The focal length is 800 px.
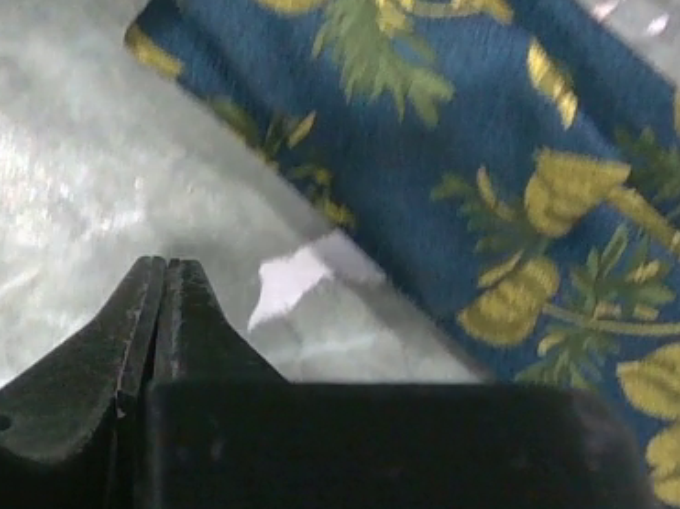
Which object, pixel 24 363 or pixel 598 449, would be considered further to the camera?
pixel 24 363

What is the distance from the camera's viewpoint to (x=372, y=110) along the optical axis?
0.447 feet

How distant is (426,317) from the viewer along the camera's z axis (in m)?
0.158

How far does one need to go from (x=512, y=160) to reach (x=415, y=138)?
0.017 metres

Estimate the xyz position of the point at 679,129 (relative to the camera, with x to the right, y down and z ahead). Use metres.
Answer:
(0.057, -0.022, 0.146)

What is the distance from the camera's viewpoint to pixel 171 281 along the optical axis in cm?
12.7

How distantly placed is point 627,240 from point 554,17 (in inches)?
1.59

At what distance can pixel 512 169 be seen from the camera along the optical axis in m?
0.141

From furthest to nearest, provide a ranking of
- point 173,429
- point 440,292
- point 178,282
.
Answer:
point 440,292, point 178,282, point 173,429

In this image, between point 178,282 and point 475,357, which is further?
point 475,357

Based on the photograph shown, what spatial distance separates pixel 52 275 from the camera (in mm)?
151

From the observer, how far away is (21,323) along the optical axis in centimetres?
15.3

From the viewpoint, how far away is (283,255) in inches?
6.03

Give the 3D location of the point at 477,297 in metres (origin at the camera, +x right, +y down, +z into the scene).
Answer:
(0.023, 0.007, 0.147)

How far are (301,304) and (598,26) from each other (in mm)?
73

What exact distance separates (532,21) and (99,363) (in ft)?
0.314

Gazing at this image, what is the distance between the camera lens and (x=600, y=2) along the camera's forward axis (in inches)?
5.79

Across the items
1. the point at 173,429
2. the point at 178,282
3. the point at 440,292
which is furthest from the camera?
the point at 440,292

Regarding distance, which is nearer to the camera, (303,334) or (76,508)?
(76,508)

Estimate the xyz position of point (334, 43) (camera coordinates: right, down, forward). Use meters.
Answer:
(-0.001, -0.036, 0.133)

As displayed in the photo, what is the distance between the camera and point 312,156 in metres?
0.139

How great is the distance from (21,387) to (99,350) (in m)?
0.012
